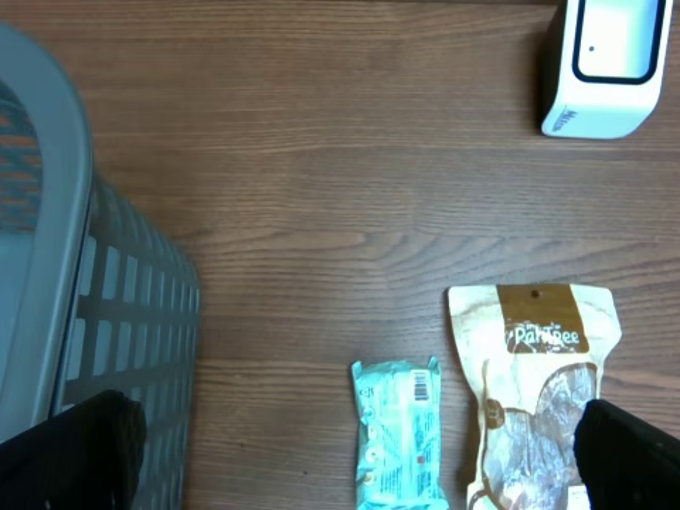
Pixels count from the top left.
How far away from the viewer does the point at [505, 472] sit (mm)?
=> Approximately 357 millimeters
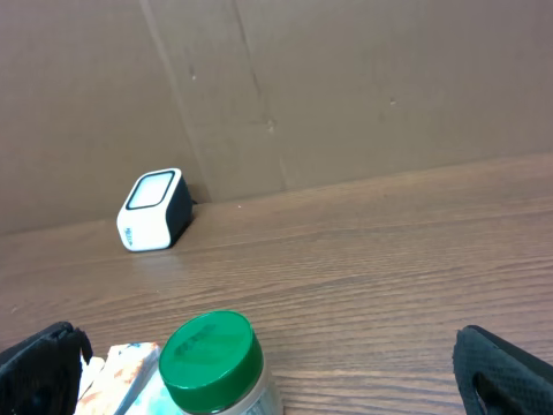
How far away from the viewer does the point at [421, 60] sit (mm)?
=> Approximately 524 millimeters
